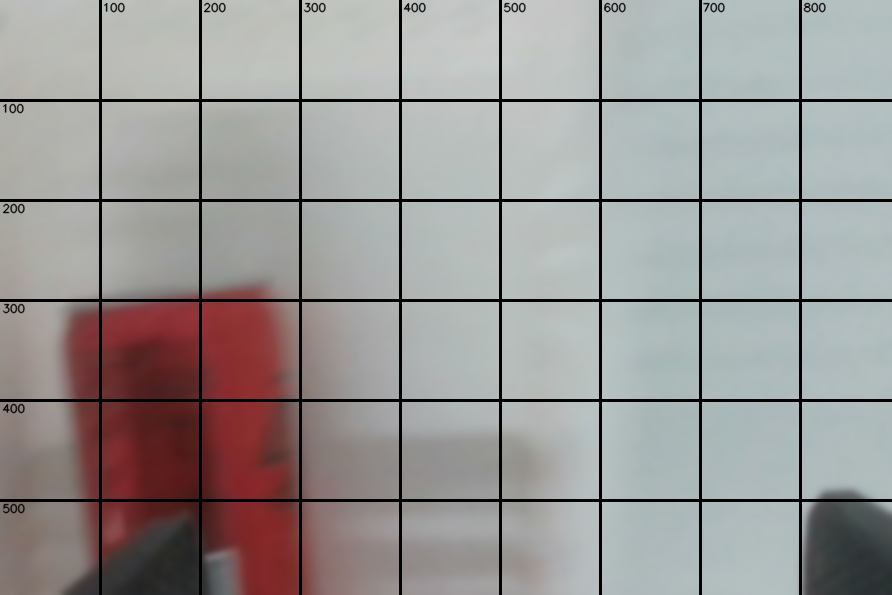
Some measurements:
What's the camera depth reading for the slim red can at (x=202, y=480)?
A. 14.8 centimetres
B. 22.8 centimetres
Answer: B.
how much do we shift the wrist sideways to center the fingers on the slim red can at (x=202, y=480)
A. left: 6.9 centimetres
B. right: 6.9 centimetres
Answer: A.
